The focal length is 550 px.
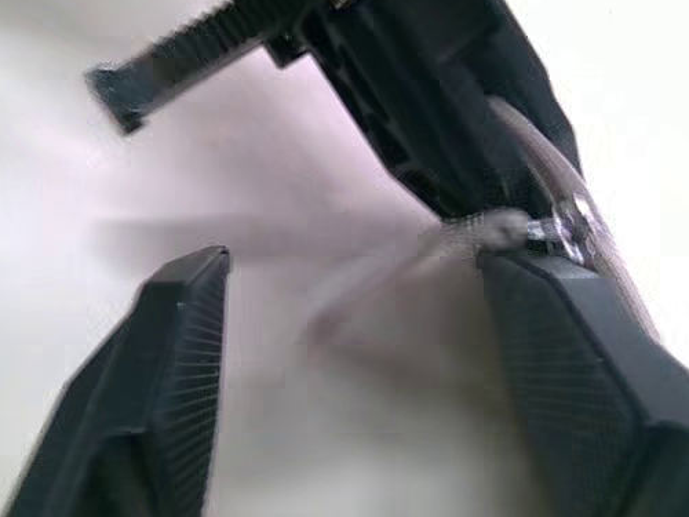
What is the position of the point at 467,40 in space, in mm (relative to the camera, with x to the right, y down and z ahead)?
(22, -40, 99)

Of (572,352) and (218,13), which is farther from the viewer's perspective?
(218,13)

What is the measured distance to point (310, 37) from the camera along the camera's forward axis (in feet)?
0.365

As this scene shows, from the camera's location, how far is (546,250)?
3.67 inches

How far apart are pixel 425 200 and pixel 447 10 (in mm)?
37

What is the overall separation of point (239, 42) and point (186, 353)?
68 millimetres

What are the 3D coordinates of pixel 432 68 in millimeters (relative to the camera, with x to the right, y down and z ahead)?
(16, -35, 99)

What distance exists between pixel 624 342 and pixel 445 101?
0.053 metres

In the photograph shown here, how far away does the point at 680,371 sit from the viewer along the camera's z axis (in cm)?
6.4

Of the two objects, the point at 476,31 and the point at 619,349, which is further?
the point at 476,31

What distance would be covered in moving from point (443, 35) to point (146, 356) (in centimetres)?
7.5

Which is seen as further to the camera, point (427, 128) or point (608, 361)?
point (427, 128)

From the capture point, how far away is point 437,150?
10.3 centimetres

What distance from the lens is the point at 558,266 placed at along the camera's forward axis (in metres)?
0.083

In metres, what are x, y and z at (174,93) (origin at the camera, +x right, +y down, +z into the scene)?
(-0.036, -0.035, 0.110)

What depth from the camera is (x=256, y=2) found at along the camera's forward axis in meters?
0.107

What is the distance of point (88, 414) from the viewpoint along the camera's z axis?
0.199 feet

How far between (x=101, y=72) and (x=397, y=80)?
60mm

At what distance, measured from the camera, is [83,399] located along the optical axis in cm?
6.3

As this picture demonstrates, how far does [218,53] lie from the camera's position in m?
0.108

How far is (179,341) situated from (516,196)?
6.2 cm
